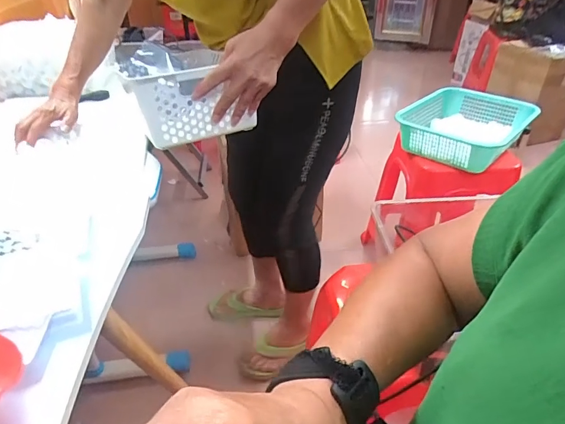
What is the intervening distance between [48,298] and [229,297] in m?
0.90

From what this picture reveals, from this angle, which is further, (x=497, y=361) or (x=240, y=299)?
(x=240, y=299)

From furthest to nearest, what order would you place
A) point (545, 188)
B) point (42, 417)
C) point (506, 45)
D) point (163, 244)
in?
point (506, 45)
point (163, 244)
point (42, 417)
point (545, 188)

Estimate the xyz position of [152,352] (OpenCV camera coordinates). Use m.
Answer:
(-0.241, 0.261, 0.770)

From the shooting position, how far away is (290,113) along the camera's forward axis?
0.75 metres

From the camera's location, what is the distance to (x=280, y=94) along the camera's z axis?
2.310 feet

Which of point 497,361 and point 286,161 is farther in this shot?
point 286,161

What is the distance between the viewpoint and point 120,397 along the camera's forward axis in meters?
1.03

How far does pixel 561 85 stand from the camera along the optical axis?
2359mm

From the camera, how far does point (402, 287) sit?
1.056 feet

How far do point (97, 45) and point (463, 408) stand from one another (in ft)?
2.98

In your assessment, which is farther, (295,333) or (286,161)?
(295,333)

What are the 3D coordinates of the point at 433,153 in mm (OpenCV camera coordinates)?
(416, -162, 1147)

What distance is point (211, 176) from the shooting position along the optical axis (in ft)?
6.75

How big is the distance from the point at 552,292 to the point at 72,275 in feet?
1.41

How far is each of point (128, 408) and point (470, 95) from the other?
1.39 m

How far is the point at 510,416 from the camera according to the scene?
19.0cm

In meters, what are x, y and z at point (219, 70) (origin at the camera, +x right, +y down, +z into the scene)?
(-0.090, -0.203, 0.596)

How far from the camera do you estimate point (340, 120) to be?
0.86m

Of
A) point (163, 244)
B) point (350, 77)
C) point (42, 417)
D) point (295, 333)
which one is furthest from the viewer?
point (163, 244)

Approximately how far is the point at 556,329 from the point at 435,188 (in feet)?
3.22

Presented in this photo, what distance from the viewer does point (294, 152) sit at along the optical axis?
833 millimetres

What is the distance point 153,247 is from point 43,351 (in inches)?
46.26
